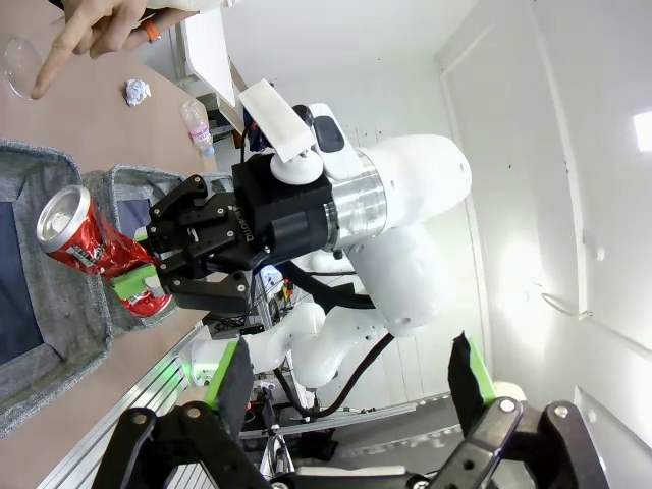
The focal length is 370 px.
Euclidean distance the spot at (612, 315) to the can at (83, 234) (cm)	229
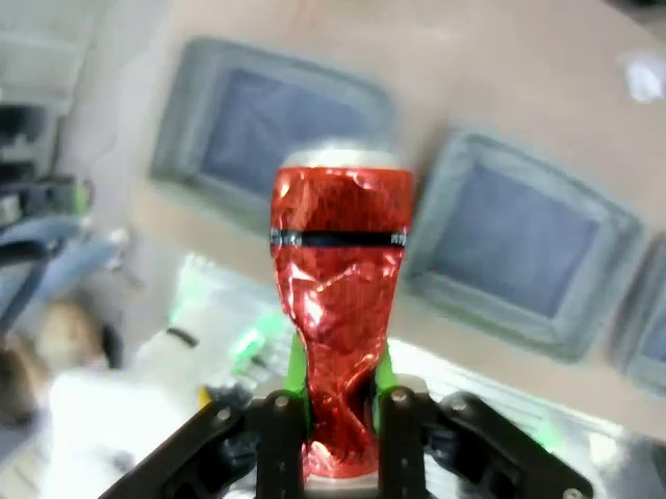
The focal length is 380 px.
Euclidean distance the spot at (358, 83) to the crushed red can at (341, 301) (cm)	40
